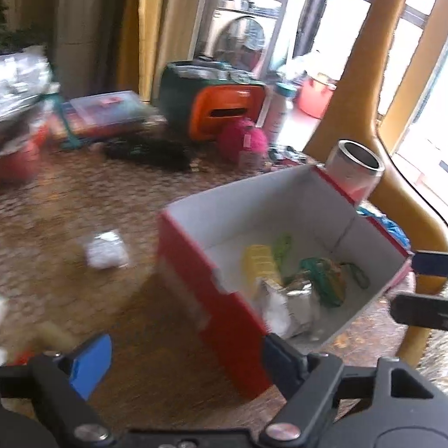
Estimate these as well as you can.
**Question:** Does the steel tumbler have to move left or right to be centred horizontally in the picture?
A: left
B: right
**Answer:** A

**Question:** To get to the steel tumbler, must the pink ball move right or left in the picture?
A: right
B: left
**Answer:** A

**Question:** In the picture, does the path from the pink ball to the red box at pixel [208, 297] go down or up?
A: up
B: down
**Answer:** B

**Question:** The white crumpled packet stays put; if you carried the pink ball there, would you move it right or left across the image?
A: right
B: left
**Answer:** B

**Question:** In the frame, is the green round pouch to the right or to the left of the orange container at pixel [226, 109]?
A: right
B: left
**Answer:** A

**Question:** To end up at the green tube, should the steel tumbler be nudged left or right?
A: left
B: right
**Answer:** A

